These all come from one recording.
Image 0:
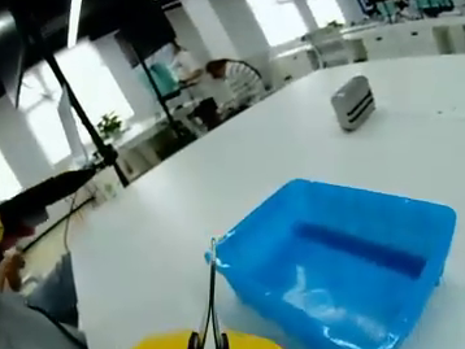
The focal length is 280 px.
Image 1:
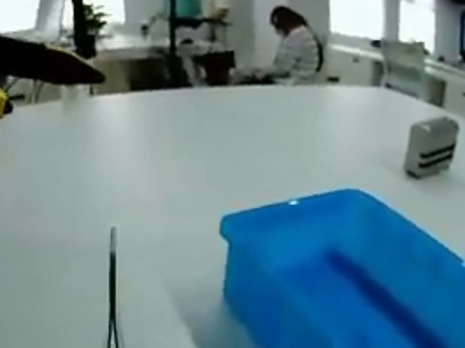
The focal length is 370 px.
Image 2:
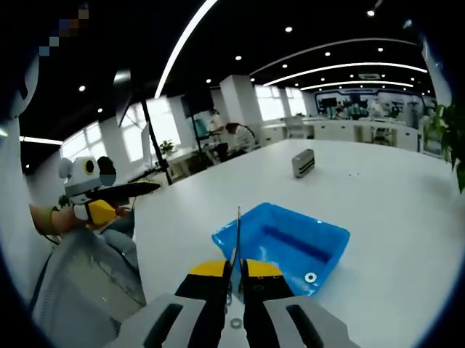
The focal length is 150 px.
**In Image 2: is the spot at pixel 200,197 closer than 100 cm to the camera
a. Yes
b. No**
a

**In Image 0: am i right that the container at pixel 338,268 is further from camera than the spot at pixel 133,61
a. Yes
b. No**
b

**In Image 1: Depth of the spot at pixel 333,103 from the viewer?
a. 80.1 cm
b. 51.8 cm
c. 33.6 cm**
a

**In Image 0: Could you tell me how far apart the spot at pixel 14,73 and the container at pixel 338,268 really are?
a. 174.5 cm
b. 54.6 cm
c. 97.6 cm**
c

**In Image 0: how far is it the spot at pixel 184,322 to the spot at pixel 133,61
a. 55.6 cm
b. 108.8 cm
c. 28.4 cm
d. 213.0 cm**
d

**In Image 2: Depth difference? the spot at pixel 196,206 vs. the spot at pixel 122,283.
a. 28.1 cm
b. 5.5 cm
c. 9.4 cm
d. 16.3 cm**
a

